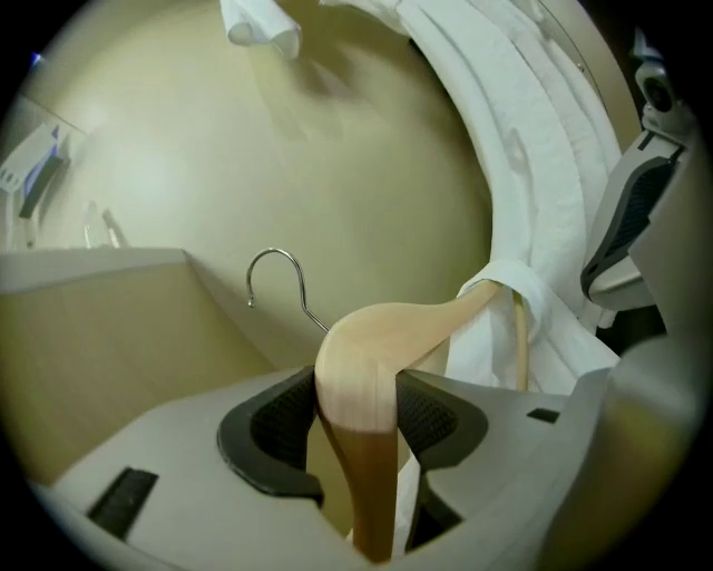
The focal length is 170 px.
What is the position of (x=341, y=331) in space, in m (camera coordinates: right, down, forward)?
(-0.008, 0.027, 0.091)

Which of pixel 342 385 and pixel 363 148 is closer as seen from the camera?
pixel 342 385

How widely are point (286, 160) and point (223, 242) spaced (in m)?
0.180

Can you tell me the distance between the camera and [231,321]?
257 mm

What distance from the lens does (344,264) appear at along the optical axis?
31.4 cm

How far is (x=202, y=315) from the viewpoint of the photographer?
0.205 meters

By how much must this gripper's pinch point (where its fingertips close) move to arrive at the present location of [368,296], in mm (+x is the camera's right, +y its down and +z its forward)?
(19, -28, 231)

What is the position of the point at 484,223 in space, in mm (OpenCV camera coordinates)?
(409, -190, 441)

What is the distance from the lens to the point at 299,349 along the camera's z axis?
0.308 metres

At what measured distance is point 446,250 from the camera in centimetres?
39.6

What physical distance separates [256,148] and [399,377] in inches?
14.78

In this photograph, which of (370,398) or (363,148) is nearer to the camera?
(370,398)

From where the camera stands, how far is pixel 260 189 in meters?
0.241

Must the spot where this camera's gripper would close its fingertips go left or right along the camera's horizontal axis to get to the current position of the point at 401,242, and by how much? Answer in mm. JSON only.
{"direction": "right", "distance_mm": 92}

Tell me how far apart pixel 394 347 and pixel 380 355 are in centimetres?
1.0

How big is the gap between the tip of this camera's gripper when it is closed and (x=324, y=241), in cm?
23.3

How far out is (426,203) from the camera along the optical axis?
356mm

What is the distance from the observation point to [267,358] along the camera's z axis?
0.289m

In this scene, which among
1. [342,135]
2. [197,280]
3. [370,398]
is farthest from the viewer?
[342,135]

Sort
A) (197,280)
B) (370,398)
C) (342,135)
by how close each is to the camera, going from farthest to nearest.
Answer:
(342,135) → (197,280) → (370,398)

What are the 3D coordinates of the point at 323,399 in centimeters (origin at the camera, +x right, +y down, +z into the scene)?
(-1.6, 6.1, 7.7)

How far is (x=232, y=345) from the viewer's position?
239 mm

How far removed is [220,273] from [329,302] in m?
0.201

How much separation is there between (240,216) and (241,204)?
0.021m

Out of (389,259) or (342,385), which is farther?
(389,259)

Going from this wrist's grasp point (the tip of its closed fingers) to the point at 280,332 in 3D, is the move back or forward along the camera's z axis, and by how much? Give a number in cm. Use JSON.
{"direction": "forward", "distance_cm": 18.1}

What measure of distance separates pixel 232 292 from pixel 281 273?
3.67 inches
